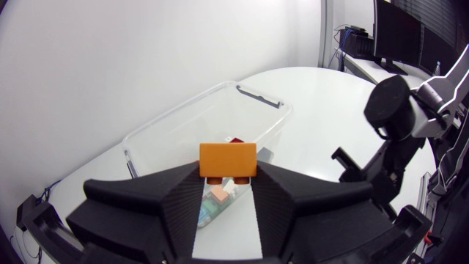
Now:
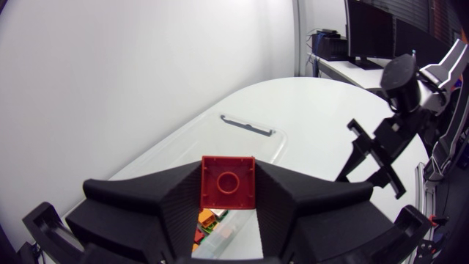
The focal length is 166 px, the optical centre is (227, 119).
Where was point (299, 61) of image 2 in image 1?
[323, 53]
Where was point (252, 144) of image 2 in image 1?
[261, 113]
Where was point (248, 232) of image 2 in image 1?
[245, 201]
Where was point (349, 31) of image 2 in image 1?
[376, 32]
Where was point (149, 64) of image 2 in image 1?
[176, 37]
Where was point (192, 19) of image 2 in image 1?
[220, 0]
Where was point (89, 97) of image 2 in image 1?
[116, 61]
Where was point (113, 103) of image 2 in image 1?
[138, 69]
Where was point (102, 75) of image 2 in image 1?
[131, 43]
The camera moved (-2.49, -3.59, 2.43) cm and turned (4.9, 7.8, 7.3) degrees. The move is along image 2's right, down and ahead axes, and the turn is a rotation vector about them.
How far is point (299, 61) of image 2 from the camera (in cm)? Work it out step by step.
In image 1: (323, 53)
Lens distortion: too large to triangulate
Depth ≈ 86.7 cm
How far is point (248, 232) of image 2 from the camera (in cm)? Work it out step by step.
In image 1: (245, 201)
Lens distortion: too large to triangulate
Depth ≈ 29.1 cm
